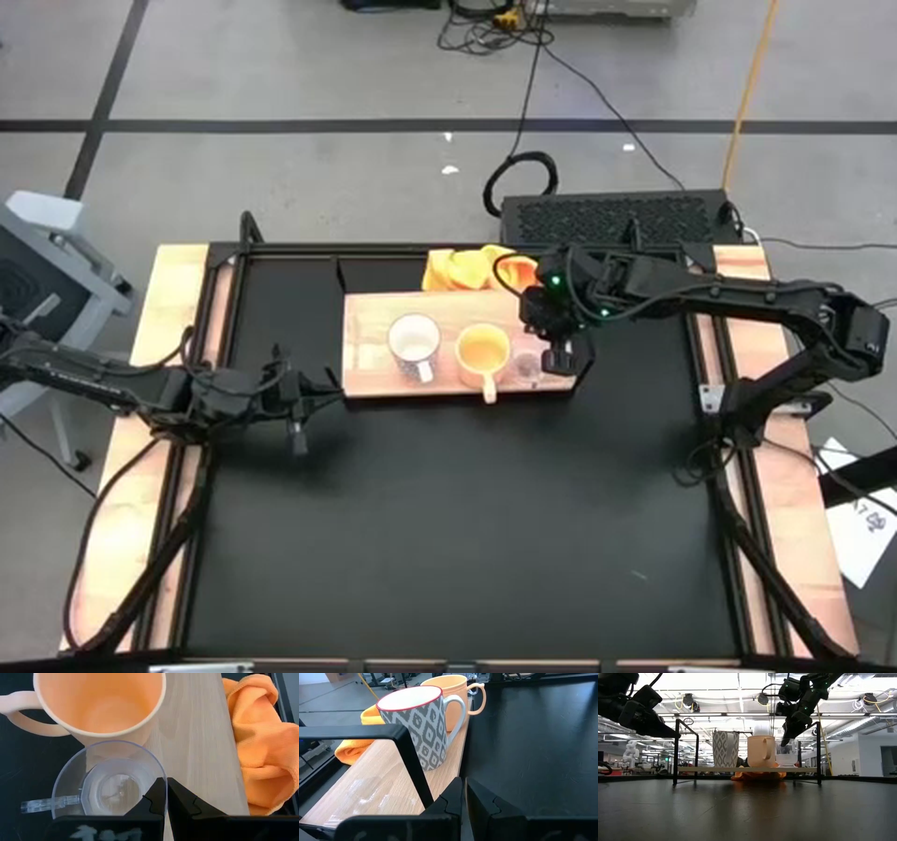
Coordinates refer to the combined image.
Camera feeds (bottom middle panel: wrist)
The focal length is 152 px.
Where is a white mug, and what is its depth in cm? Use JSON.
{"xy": [417, 724], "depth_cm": 16.8}
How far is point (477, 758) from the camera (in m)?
0.281
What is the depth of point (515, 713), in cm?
38.3
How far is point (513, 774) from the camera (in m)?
0.244
